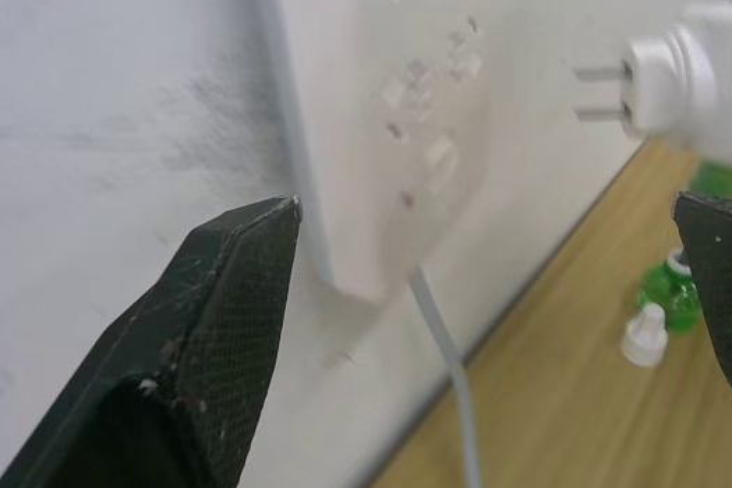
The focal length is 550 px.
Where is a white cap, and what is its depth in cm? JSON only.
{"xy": [644, 336], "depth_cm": 34.1}
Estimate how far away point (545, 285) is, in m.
0.404
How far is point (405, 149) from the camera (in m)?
0.166
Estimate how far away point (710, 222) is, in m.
0.091
